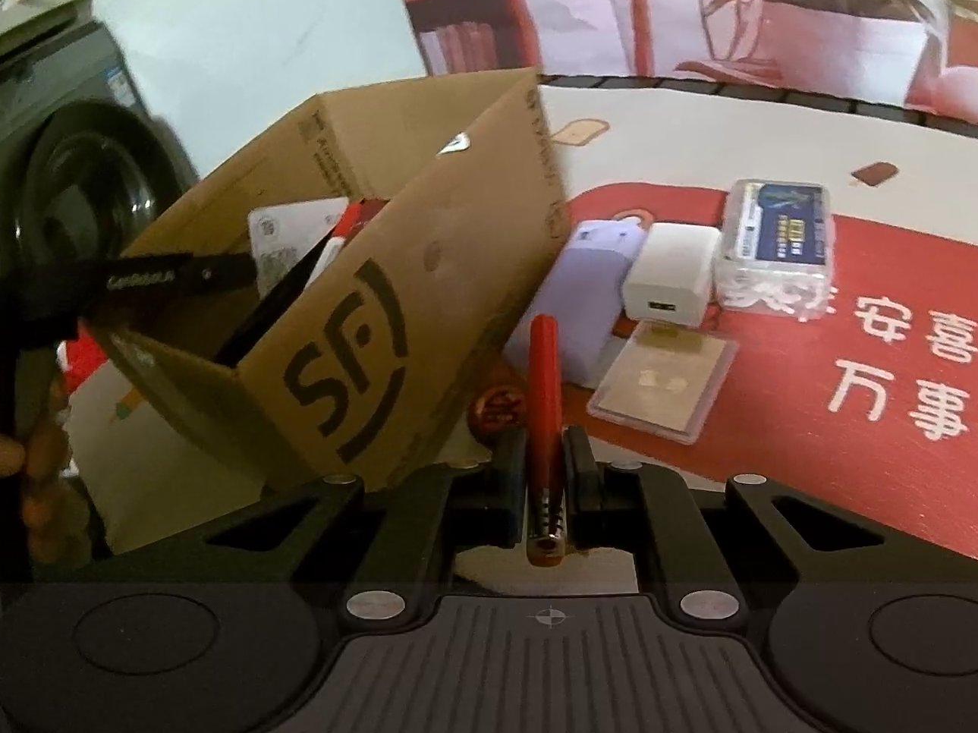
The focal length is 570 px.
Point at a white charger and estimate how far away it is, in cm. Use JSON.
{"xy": [666, 281], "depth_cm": 24.2}
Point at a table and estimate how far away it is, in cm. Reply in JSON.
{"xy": [913, 459], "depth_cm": 17.1}
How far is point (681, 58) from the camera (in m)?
0.493
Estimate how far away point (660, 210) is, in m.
0.323
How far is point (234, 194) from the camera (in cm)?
27.2
